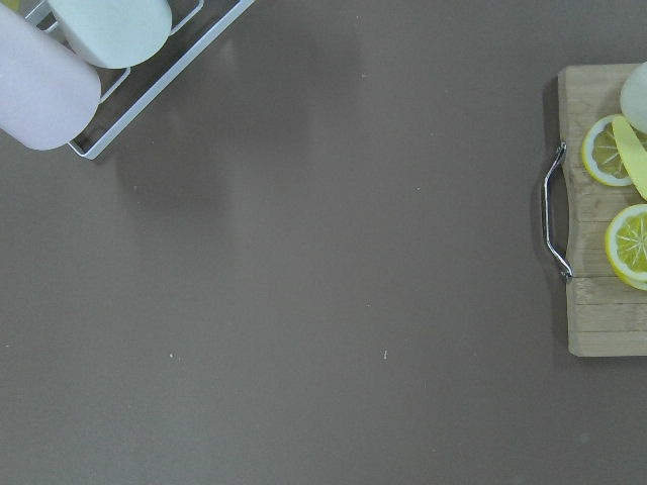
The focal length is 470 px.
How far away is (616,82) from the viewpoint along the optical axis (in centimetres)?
38.2

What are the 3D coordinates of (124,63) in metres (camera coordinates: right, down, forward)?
(-0.141, -0.129, 0.332)

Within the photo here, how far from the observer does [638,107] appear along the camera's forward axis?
0.358 m

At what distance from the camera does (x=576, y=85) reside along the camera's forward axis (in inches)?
15.15

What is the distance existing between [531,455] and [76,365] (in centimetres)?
40.4

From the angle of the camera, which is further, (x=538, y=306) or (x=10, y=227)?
(x=10, y=227)

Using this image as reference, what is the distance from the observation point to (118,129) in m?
0.419

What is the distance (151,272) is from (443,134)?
0.930ft

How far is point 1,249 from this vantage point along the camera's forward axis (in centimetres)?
42.7

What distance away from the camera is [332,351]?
0.408m

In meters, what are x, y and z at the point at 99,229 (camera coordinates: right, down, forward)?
(-0.201, -0.014, 0.422)

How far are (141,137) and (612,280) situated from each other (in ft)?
1.371

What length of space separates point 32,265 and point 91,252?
56 mm

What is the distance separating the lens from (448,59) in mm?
407

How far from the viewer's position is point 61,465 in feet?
1.378

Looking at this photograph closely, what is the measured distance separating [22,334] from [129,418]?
124mm

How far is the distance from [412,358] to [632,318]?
0.178m

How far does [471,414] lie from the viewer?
1.312ft

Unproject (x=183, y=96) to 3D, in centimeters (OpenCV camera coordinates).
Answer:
(-12.5, -13.3, 42.0)
